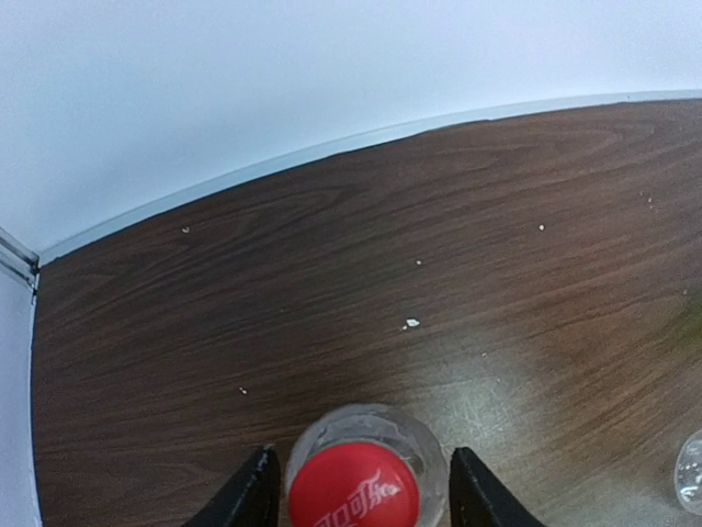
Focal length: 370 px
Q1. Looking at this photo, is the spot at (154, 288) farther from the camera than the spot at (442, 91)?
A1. No

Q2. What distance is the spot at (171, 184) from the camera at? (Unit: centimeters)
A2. Looks like 33.0 cm.

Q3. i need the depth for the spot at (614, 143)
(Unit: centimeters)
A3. Its depth is about 32.3 cm.

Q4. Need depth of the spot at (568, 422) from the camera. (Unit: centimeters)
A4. It's about 21.1 cm away.

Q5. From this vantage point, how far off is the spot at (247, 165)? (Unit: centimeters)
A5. 33.8 cm from the camera.

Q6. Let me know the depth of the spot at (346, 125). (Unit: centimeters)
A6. Its depth is about 33.6 cm.

